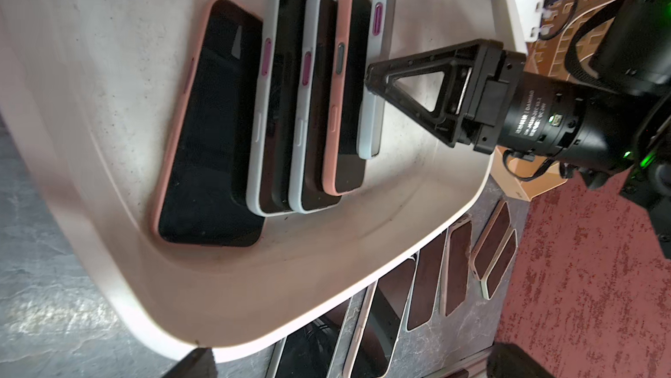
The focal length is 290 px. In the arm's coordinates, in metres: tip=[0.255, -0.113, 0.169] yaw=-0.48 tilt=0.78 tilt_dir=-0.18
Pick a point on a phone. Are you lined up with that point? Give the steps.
Phone: at (200, 211)
Going straight down, the gripper lands at: (207, 232)
Error right in the picture ≈ -0.002 m
Error up in the picture ≈ 0.015 m
Picture right, in the arm's axes = (cos(yaw), sin(yaw)) = (cos(-0.48), sin(-0.48)) = (0.887, -0.462)
Picture up, in the arm's axes = (-sin(yaw), cos(yaw)) = (0.462, 0.887)
Move = error right * picture right + error up * picture up = -0.002 * (0.887, -0.462) + 0.015 * (0.462, 0.887) = (0.005, 0.014) m
Target = tip + move = (0.255, -0.113) + (0.005, 0.014) = (0.260, -0.099) m
Distance to move = sqrt(0.005^2 + 0.014^2) = 0.015 m
Lined up (within 0.02 m)? 0.015 < 0.02, so yes
